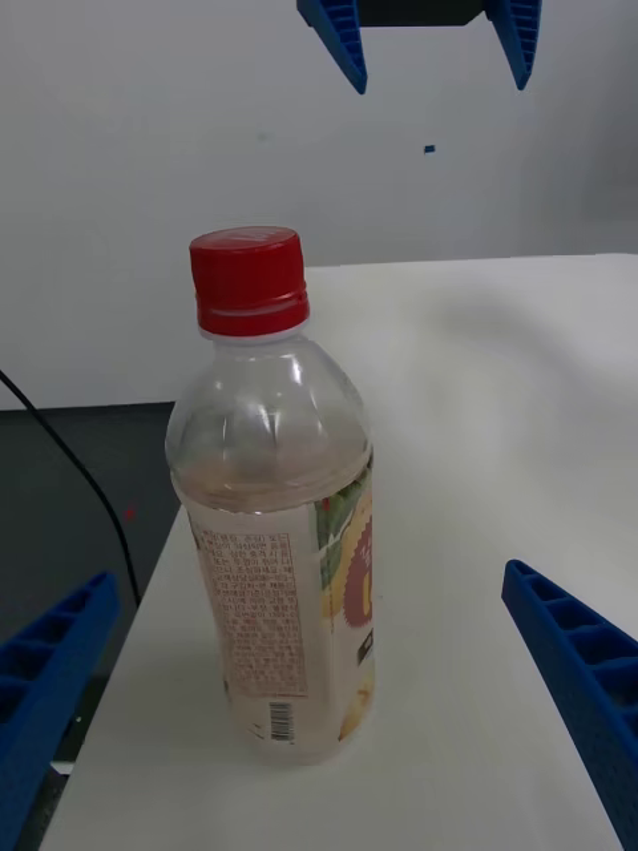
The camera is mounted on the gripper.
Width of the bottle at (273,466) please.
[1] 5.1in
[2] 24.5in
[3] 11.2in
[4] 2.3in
4
